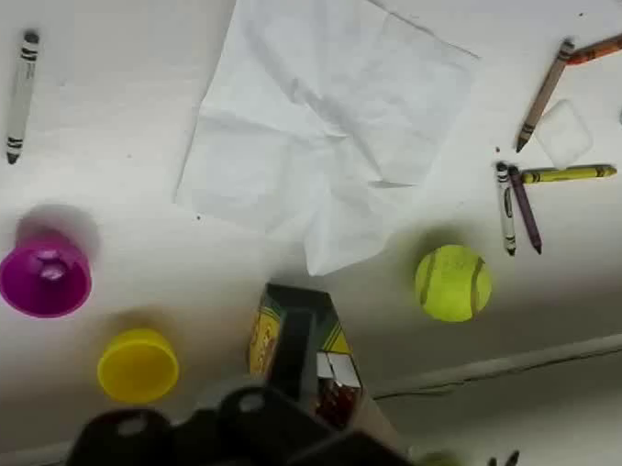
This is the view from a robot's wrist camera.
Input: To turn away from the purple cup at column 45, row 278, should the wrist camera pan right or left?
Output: Right.
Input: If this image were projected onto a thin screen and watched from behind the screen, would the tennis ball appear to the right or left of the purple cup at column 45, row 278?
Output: Left.
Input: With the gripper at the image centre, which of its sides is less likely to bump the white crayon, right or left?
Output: Right.
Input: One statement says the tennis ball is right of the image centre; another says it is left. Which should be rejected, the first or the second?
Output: The second.
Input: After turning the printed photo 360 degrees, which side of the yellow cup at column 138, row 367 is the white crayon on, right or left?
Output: Left.
